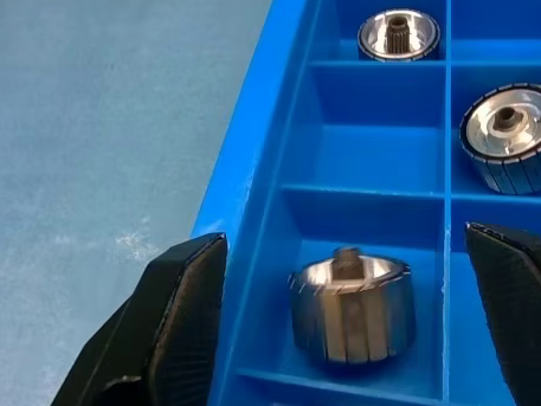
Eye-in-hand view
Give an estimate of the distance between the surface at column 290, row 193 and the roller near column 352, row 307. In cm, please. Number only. 4.2
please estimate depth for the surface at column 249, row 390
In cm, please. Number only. 12.8
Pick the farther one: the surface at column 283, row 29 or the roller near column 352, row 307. surface at column 283, row 29
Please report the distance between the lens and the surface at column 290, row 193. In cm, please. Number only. 15.3
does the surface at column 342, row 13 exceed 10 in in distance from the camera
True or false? False
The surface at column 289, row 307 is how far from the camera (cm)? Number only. 16.1
